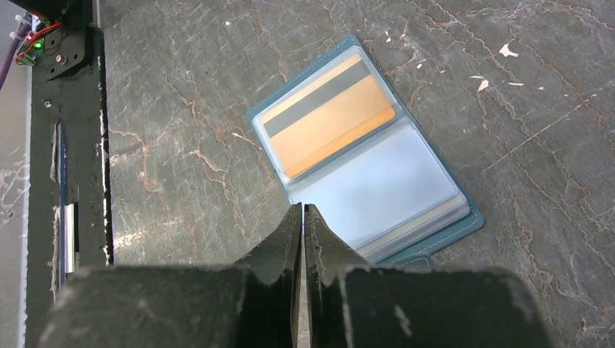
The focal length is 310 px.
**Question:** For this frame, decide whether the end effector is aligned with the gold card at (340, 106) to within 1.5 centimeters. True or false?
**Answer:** false

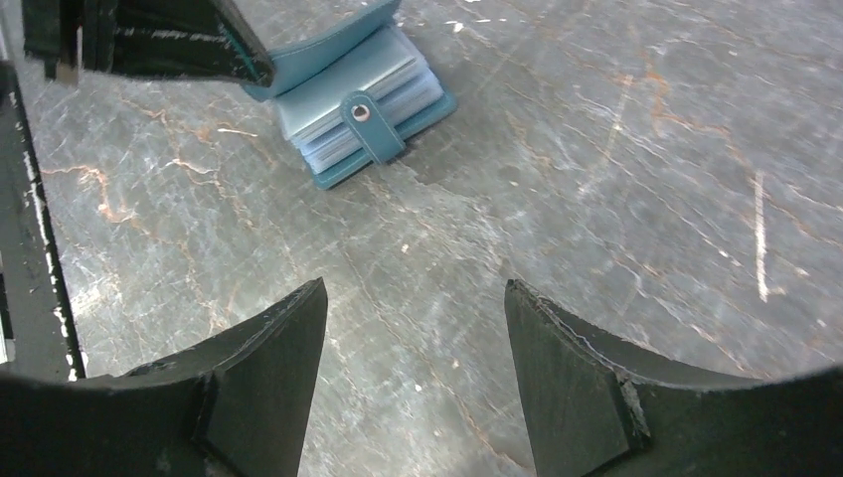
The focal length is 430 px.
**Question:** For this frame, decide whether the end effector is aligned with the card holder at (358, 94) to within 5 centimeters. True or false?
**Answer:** true

